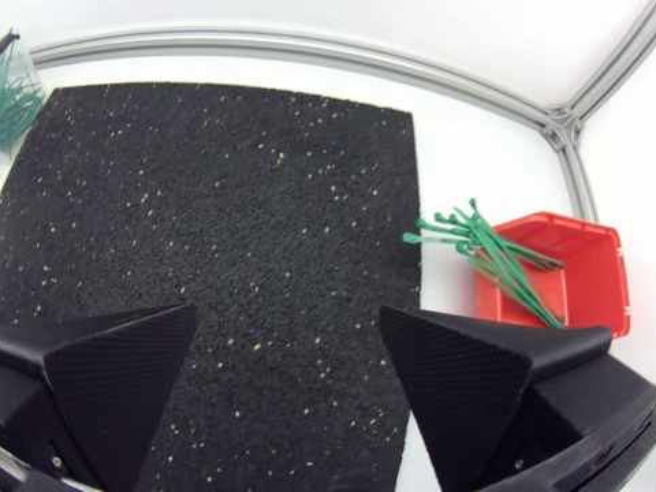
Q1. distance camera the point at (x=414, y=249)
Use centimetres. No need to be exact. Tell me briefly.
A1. From the lens, the point at (x=414, y=249) is about 34 cm away.

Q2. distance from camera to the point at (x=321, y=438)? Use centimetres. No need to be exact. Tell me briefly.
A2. From where the picture was taken, the point at (x=321, y=438) is about 27 cm away.

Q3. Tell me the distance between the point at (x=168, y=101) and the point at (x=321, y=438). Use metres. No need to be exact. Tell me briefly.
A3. The point at (x=168, y=101) and the point at (x=321, y=438) sit about 0.45 m from each other.

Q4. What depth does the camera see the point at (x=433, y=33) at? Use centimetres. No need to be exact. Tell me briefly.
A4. The camera is separated from the point at (x=433, y=33) by 39 cm.

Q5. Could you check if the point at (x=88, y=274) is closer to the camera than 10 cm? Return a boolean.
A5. false

